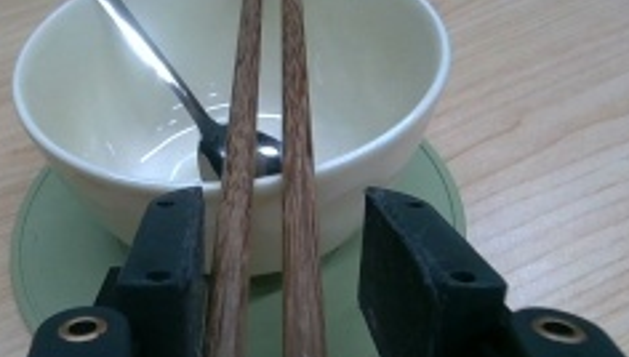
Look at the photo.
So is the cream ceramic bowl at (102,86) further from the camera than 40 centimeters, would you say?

no

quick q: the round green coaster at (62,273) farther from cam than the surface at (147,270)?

yes

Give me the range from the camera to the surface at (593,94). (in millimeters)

It's about 262 millimeters away.

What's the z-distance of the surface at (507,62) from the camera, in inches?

It's roughly 11.0 inches from the lens.

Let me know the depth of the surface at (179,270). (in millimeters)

73 millimeters from the camera.

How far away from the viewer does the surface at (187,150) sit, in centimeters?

About 21.4 centimeters.

